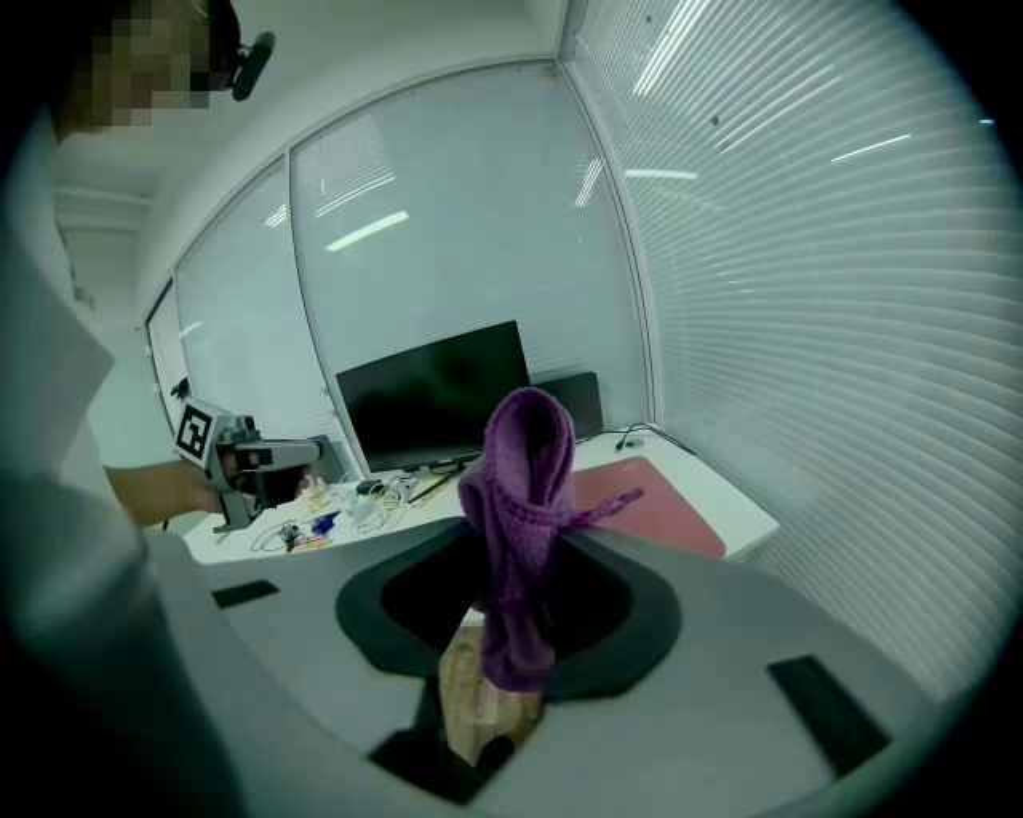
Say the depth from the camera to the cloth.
The cloth sits about 89 mm away.
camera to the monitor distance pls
Around 687 mm.
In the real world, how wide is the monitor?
I'd estimate 340 mm.
